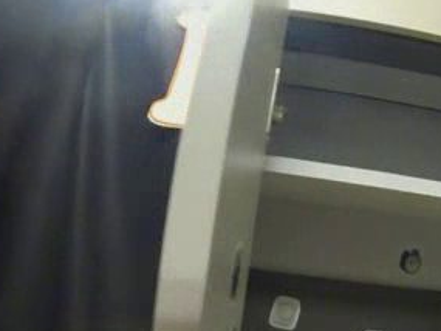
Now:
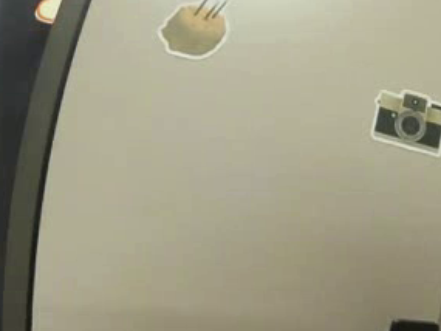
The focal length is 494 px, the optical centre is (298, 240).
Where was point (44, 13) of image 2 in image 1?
[156, 115]
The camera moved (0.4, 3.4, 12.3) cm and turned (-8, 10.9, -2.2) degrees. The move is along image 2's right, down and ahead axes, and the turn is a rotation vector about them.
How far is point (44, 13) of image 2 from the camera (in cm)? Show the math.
Same point in image 1: (156, 115)
Lens distortion: too large to triangulate
Estimated depth ≈ 79.4 cm
